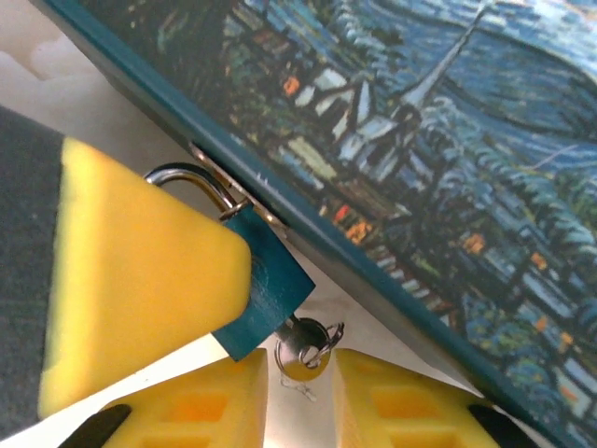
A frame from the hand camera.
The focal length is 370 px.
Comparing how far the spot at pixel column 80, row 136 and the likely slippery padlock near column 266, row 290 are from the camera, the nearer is the likely slippery padlock near column 266, row 290.
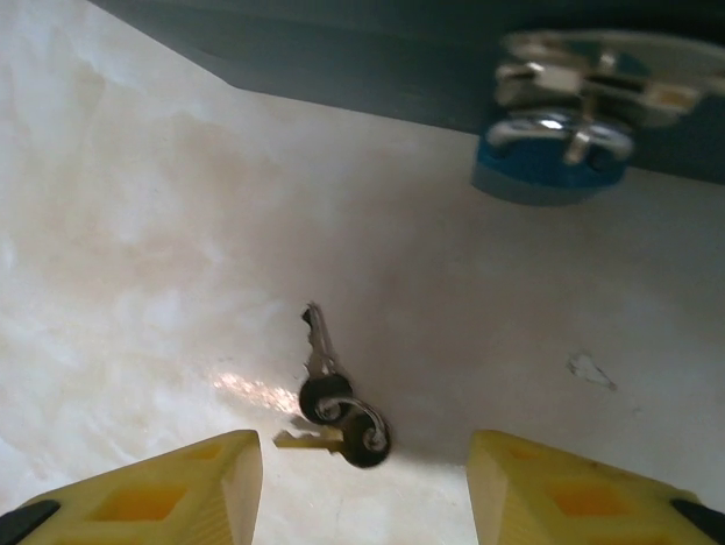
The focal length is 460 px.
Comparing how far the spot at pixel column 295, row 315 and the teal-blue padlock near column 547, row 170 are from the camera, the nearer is the teal-blue padlock near column 547, row 170.
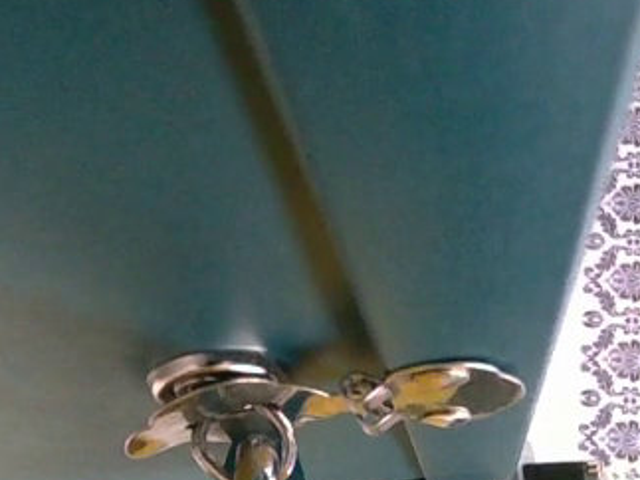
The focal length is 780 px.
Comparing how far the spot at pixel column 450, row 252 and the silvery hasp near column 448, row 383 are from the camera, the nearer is the spot at pixel column 450, row 252.
